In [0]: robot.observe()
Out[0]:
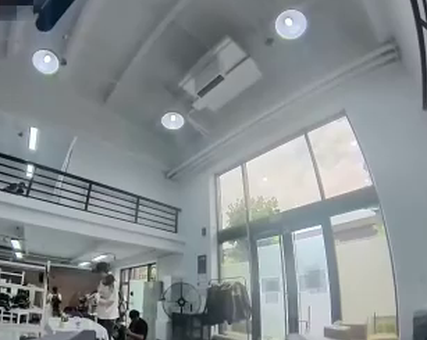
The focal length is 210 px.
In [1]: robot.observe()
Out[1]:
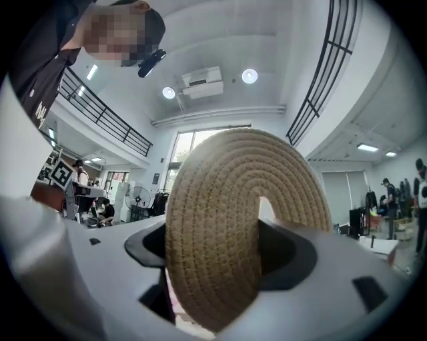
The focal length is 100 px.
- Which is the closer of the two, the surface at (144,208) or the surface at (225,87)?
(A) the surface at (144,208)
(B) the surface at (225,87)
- A
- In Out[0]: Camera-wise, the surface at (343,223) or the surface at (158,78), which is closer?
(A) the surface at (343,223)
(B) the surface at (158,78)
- A
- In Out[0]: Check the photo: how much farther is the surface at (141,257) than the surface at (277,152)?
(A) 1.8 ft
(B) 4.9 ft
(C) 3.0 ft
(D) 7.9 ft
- B
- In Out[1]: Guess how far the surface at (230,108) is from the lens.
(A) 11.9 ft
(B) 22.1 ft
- A
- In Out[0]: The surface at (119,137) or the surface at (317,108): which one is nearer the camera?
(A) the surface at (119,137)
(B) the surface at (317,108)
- B
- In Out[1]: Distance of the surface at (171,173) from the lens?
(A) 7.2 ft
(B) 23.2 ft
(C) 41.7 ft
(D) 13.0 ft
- D
